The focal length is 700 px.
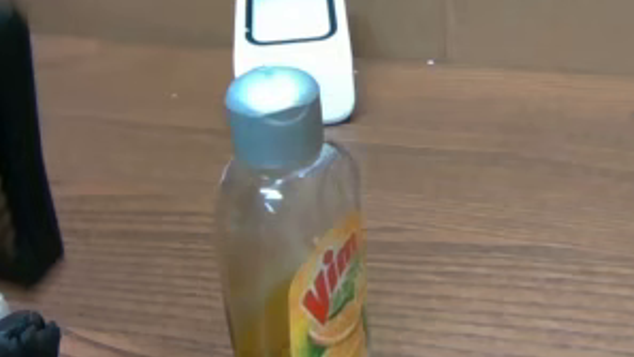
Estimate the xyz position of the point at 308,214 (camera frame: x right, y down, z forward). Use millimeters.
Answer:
(-2, 12, 240)

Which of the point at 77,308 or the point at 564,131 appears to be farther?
the point at 564,131

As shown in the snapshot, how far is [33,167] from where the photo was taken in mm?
198

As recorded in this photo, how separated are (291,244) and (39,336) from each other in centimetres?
14.5

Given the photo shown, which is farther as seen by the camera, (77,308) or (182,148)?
(182,148)

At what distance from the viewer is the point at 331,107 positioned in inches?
21.34

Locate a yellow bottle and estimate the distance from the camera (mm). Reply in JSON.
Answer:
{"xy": [297, 283], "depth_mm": 248}

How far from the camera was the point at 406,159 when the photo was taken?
0.499m

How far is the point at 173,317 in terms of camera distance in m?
0.388

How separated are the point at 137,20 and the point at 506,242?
1.674 ft

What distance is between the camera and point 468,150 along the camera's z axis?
0.498 metres

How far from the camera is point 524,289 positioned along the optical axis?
0.369 metres

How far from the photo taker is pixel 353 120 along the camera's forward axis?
1.827ft

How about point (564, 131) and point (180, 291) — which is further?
point (564, 131)

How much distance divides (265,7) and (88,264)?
247 millimetres

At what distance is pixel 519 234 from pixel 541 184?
57 mm

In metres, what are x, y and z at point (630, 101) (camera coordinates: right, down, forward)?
(0.257, -0.062, 0.535)

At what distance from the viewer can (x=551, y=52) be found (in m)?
0.591
